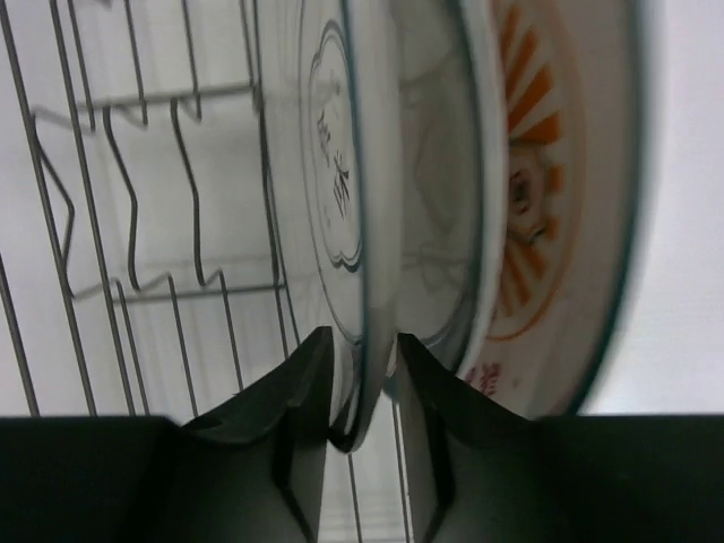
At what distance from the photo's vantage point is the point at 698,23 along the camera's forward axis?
0.806 feet

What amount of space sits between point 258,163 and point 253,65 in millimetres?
56

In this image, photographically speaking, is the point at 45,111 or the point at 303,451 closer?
the point at 303,451

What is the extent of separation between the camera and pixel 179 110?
0.260 m

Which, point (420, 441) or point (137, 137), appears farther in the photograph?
point (137, 137)

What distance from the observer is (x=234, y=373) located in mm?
286

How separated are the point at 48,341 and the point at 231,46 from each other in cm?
22.1

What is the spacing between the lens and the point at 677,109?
0.253 meters

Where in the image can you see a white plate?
[353,170]

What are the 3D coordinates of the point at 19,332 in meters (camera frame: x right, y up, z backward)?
(-0.229, -0.036, -0.288)

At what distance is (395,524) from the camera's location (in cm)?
30.0

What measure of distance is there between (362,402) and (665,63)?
260 mm

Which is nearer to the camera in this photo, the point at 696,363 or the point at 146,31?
the point at 146,31

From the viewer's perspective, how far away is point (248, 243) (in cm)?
27.2

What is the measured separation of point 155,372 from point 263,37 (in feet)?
0.710

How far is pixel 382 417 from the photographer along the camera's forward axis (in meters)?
0.287

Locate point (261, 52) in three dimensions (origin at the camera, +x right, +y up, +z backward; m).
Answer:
(-0.061, 0.127, -0.249)

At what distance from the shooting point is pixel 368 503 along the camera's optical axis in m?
0.298
